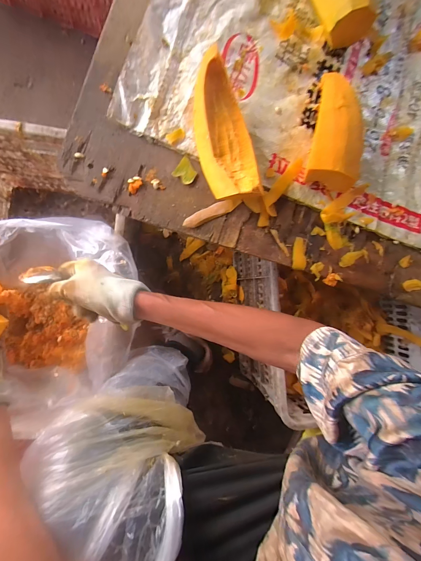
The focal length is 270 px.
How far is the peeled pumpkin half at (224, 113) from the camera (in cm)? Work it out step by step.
Opposite edges: (209, 48), (244, 195)
Actual span ≈ 23.2 cm
Span in the image = √((244 - 209)² + (195 - 48)²) = 151 px
Depth = focal length × actual span / span in the image = 270 × 23.2 / 151 = 41.5 cm
